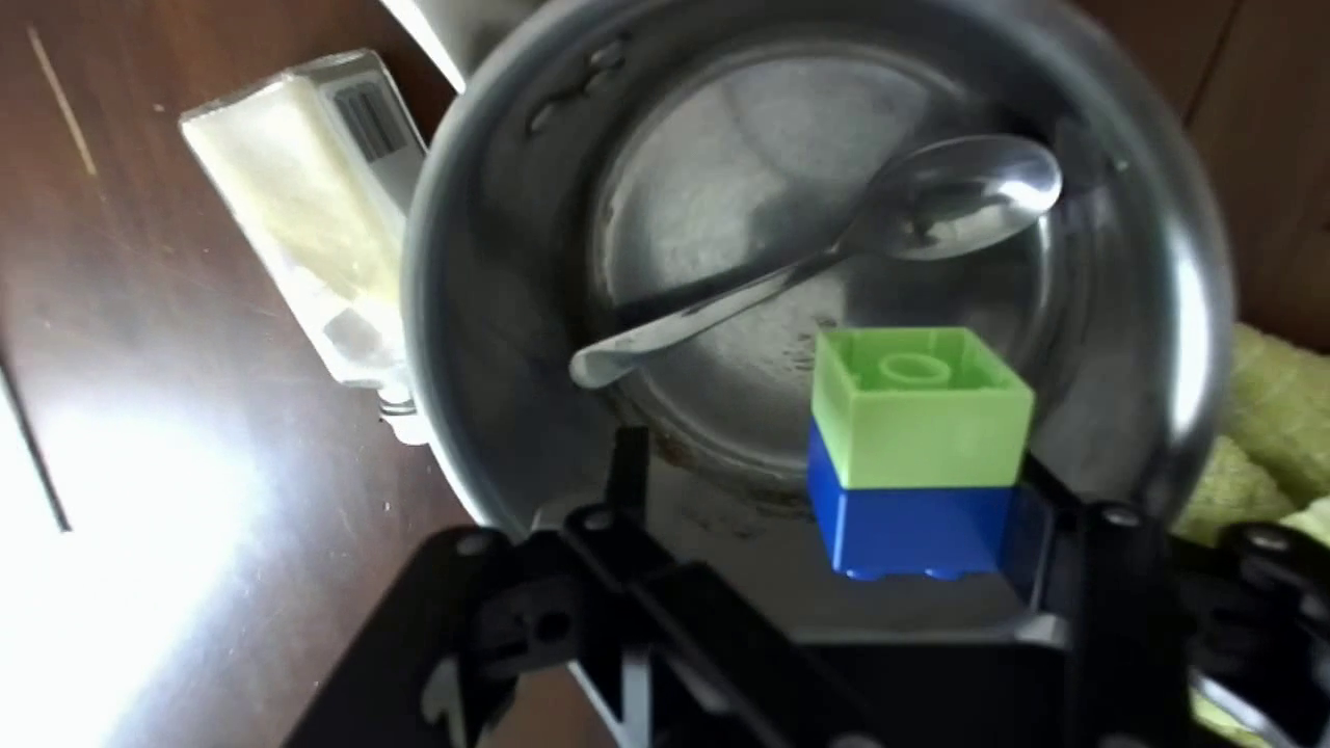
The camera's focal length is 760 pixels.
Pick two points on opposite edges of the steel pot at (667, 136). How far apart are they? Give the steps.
Actual size ≈ 16.0 cm
Edge pixels: (404, 314), (1232, 314)
Size in the image = 1232 - 404 = 828 px
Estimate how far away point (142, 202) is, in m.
0.254
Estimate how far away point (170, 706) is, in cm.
43.4
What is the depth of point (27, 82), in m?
0.238
